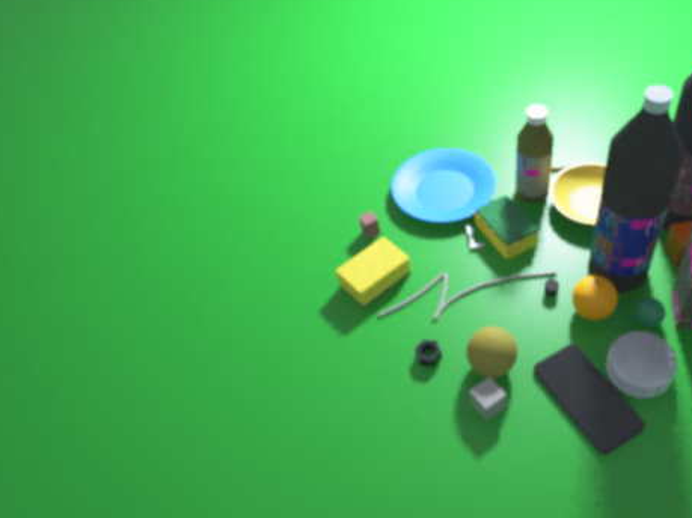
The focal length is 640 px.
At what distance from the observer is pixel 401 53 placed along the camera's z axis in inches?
53.30

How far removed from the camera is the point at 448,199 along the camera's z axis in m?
1.051

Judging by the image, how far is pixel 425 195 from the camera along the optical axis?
1067 mm

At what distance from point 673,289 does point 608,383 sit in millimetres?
185

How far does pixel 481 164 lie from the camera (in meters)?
1.072

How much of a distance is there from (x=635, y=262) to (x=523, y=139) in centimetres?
25.1

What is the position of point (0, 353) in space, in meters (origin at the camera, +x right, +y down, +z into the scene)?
(-0.485, 0.136, 1.014)

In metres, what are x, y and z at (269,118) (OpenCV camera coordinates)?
(-0.140, -0.270, 1.279)

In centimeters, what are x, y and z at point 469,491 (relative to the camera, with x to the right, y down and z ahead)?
(14.7, 27.5, 74.2)

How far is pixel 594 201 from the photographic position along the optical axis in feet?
3.257

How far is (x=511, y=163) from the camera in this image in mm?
1087

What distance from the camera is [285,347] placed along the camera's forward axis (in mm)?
926

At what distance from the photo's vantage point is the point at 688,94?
0.776 meters

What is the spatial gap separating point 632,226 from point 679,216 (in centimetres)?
18.5

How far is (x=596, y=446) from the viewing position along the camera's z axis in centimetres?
73.6
